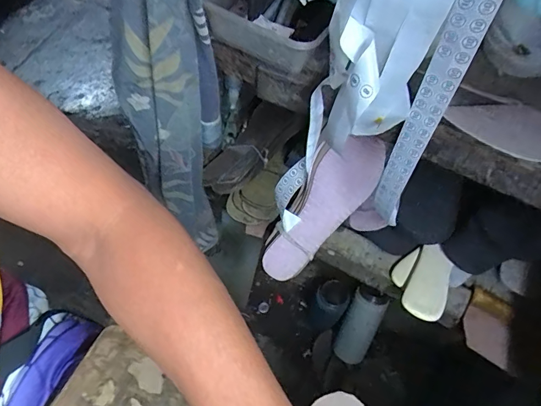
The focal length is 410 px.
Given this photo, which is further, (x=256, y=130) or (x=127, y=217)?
(x=256, y=130)

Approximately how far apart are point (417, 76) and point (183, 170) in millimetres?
276

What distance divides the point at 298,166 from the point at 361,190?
16.4 cm

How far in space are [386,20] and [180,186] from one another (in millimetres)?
319

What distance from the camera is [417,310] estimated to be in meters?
0.512

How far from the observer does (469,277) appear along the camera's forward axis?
57.7 cm

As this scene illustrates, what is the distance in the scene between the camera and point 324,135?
434 mm

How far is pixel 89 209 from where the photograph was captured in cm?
28.3

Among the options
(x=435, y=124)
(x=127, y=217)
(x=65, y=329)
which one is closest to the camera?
(x=127, y=217)

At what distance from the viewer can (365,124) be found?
15.36 inches

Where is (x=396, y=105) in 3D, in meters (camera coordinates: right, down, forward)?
(0.105, -0.082, 0.356)

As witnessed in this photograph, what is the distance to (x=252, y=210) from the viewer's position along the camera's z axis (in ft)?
1.833

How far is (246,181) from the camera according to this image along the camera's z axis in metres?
0.557

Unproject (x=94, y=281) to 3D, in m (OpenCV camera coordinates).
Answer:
(-0.139, 0.062, 0.315)

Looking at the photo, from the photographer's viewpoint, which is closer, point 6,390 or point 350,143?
point 6,390

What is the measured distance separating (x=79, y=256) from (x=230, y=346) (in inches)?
5.34

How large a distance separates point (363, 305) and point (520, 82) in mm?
590

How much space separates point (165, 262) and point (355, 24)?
0.221m

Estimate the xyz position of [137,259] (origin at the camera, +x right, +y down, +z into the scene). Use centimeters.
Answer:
(-9.7, 4.1, 29.3)

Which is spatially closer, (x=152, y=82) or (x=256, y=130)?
(x=152, y=82)

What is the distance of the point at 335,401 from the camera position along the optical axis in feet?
1.187

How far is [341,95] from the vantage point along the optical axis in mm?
372

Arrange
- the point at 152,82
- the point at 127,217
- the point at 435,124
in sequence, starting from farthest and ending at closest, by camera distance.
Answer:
the point at 152,82 → the point at 435,124 → the point at 127,217
